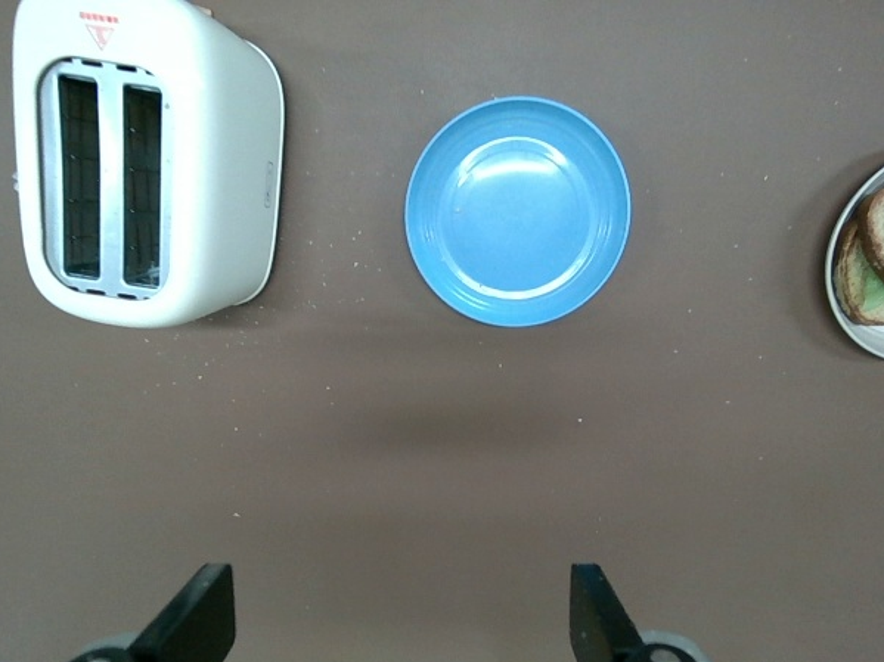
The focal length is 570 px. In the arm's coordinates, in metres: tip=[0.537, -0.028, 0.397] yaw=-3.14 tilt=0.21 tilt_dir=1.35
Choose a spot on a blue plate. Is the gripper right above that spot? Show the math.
Blue plate: at (518, 202)
Where the gripper would land: (449, 305)
Error right in the image ≈ 0.064 m
Error up in the image ≈ 0.095 m
Image right, in the arm's axes = (cos(yaw), sin(yaw)) = (cos(-3.14), sin(-3.14)) = (-1.000, -0.002)
Image up, in the arm's axes = (-sin(yaw), cos(yaw)) = (0.002, -1.000)
Move = error right × image right + error up × image up = 0.064 × (-1.000, -0.002) + 0.095 × (0.002, -1.000) = (-0.064, -0.095) m
New position = tip + move = (0.537, -0.028) + (-0.064, -0.095) = (0.473, -0.123) m
Distance to move = √((-0.064)² + (-0.095)²) = 0.115 m
Lined up (within 0.02 m)? 0.115 ≥ 0.02, so no
